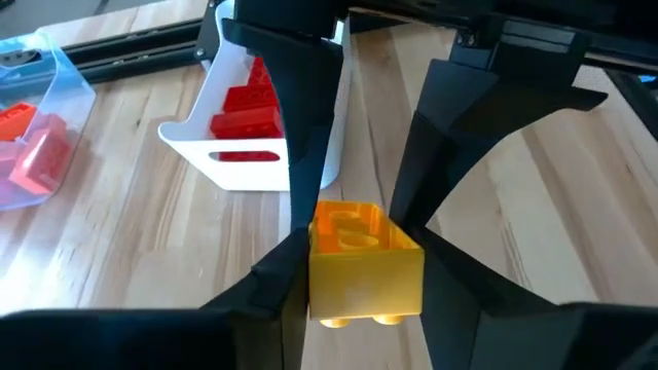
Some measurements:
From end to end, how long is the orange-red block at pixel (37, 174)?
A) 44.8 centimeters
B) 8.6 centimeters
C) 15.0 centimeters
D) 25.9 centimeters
B
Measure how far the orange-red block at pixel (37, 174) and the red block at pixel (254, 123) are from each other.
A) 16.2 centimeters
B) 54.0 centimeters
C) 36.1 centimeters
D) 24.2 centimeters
D
